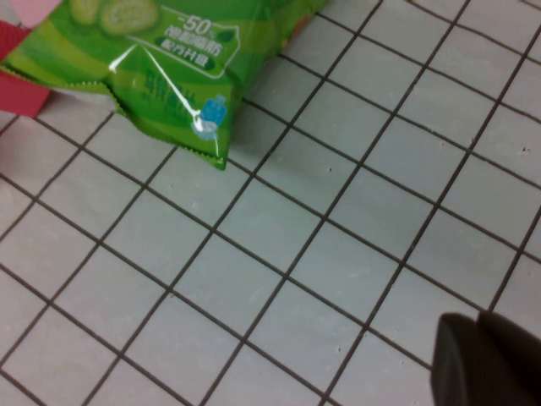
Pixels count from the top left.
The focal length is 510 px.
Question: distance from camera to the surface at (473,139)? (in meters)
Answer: 0.301 m

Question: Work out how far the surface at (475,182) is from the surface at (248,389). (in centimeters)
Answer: 16.8 cm

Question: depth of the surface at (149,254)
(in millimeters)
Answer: 277 mm

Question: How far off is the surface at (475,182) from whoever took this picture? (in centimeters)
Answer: 29.1 cm

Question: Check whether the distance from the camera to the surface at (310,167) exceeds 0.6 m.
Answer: no

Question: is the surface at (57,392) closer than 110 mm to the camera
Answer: no

